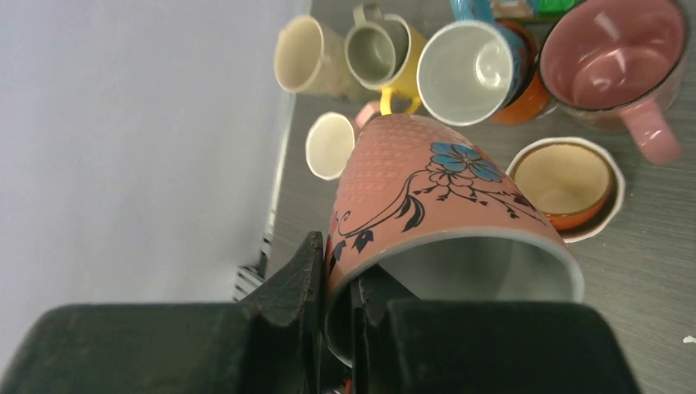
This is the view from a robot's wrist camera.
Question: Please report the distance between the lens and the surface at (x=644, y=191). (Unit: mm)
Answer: Approx. 324 millimetres.

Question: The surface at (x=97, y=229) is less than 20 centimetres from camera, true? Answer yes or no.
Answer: No.

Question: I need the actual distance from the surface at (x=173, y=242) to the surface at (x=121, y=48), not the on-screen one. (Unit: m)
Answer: Approx. 0.330 metres.

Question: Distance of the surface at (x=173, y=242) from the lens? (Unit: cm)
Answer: Approx. 65.0 centimetres.

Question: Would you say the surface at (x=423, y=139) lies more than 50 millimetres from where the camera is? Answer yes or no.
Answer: Yes.

